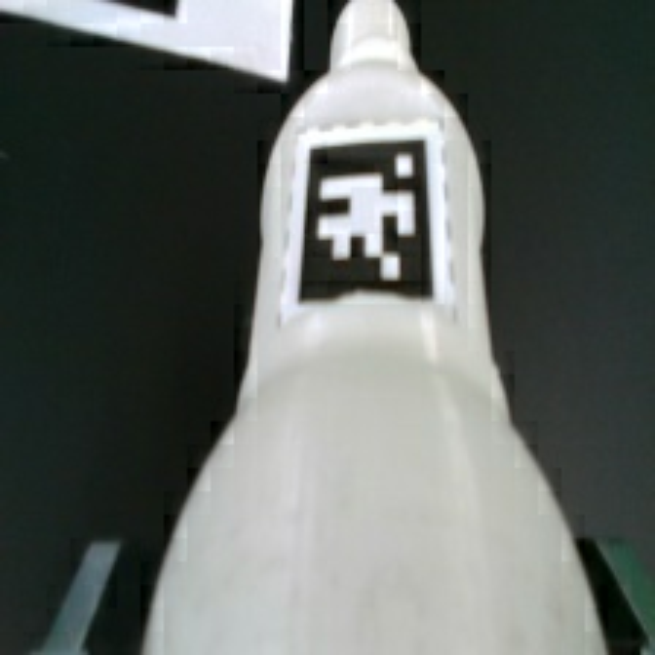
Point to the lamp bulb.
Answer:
(369,352)

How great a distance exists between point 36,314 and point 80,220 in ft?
0.078

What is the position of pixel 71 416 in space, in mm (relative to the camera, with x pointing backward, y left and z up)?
(-149, 83, -17)

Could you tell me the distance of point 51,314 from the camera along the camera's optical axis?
0.513 ft

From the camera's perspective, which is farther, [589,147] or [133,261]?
[589,147]

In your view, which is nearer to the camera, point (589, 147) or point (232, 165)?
point (232, 165)

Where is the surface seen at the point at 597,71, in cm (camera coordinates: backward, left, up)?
(-22.4, -12.9, 6.8)

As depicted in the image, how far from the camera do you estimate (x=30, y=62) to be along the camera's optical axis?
0.183 metres

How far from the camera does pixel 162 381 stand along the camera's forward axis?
0.510 ft

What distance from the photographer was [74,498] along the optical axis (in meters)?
0.142

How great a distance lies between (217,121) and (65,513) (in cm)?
9.7

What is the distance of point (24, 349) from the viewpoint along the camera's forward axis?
152 millimetres

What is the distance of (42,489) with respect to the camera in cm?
14.2

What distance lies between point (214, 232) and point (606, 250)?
0.530 ft

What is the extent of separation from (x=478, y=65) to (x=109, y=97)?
15.9 cm

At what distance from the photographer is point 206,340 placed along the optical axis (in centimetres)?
16.1

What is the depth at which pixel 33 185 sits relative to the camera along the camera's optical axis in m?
0.168
